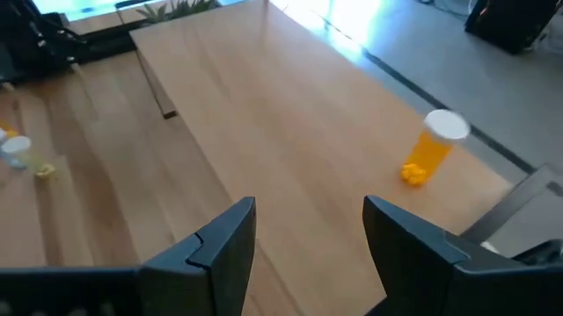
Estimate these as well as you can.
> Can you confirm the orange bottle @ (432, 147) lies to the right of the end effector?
yes
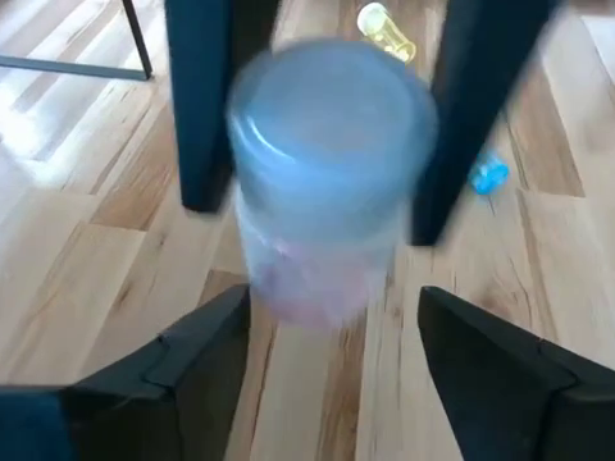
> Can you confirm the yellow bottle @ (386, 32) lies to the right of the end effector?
yes
